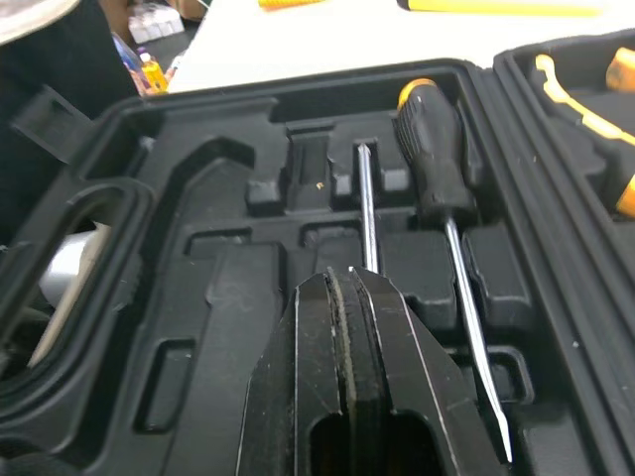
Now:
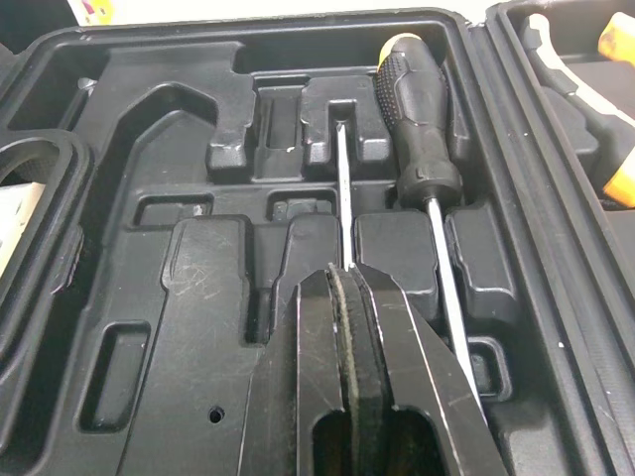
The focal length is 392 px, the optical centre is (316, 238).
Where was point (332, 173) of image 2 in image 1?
[357, 202]
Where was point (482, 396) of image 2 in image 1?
[504, 402]
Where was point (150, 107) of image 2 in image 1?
[199, 156]
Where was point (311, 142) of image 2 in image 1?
[337, 176]
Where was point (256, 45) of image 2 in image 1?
[289, 100]
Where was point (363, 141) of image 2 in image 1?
[384, 173]
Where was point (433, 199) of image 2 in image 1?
[449, 220]
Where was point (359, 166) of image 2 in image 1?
[382, 195]
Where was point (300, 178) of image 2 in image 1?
[328, 208]
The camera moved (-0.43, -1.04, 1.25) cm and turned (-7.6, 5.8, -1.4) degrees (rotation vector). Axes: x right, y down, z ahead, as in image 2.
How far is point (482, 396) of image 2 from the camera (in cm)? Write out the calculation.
In image 1: (504, 402)
Lens distortion: small
With the camera's turn undone = (504, 402) rotated by (7.6, -5.8, 1.4) degrees = (447, 342)
Parallax in y = 342 − 396 = -54 px
Pixels from centre = 342 − 238 = 104 px
Depth = (focal length × move down − pixels from centre × move ahead) / parallax = (392 × (-1.04) − 104 × 1.25) / (-54) = (-407.68 − 130) / (-54) = -537.68 / (-54) = 10.0 cm
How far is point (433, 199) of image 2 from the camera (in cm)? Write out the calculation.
In image 1: (449, 220)
Lens distortion: small
With the camera's turn undone = (449, 220) rotated by (7.6, -5.8, 1.4) degrees = (409, 171)
Parallax in y = 171 − 199 = -28 px
Pixels from centre = 171 − 238 = -67 px
Depth = (focal length × move down − pixels from centre × move ahead) / parallax = (392 × (-1.04) − (-67) × 1.25) / (-28) = (-407.68 − (-83.75)) / (-28) = -323.93 / (-28) = 11.6 cm
